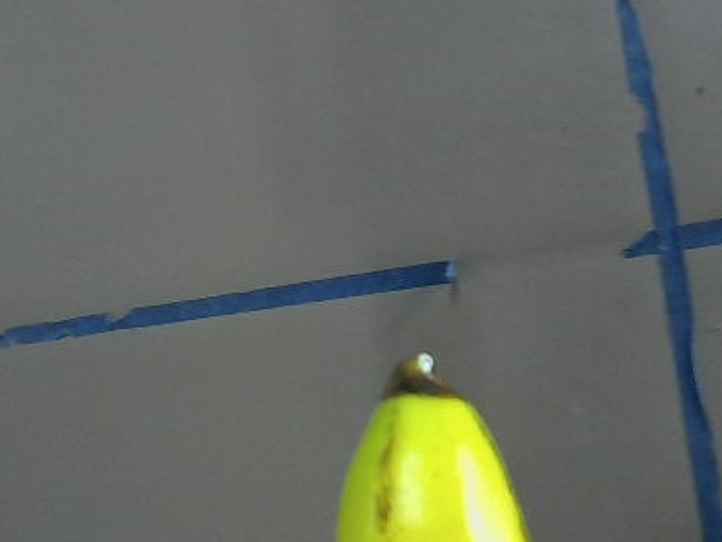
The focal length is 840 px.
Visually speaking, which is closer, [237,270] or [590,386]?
[590,386]

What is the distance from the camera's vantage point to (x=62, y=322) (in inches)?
17.29

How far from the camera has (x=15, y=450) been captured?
44.7cm

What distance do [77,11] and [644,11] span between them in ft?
0.937

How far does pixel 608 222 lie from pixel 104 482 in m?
0.276

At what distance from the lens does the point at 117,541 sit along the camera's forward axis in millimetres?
423

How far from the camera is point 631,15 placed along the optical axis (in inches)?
13.57

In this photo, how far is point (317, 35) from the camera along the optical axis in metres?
0.394

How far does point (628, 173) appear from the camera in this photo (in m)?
0.343

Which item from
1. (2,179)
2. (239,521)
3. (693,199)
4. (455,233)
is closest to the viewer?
(693,199)

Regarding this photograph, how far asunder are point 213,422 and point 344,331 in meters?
0.081

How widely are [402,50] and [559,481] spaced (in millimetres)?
200

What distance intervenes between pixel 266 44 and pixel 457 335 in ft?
0.547

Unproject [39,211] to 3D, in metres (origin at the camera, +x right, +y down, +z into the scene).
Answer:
(-0.170, -0.031, 0.447)

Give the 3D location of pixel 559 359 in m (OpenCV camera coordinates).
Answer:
(0.083, 0.037, 0.350)

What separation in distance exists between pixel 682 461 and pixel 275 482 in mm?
180

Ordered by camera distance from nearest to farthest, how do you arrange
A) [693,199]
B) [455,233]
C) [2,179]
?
[693,199], [455,233], [2,179]

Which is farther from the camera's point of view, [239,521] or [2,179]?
[2,179]

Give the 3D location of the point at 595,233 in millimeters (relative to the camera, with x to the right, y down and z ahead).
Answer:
(97, -15, 347)

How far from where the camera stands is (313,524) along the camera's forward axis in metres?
0.387

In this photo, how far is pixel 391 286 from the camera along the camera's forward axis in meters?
0.377

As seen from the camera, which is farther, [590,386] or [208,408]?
[208,408]

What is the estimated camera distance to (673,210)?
0.336 m
